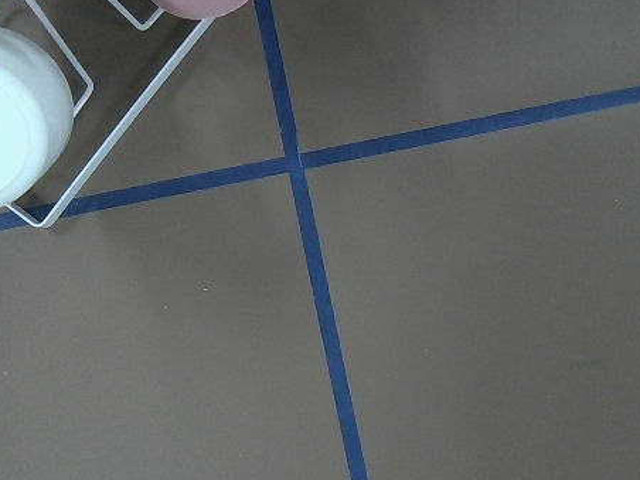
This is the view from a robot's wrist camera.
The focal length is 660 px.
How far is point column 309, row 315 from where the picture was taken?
394 millimetres

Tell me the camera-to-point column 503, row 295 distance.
402 millimetres

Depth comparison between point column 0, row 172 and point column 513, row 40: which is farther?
Point column 513, row 40

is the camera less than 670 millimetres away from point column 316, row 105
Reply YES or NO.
YES

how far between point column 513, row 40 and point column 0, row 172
302 millimetres

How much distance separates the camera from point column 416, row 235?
398 millimetres

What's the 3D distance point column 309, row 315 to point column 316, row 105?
125 millimetres

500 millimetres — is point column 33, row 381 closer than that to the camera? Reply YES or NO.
YES

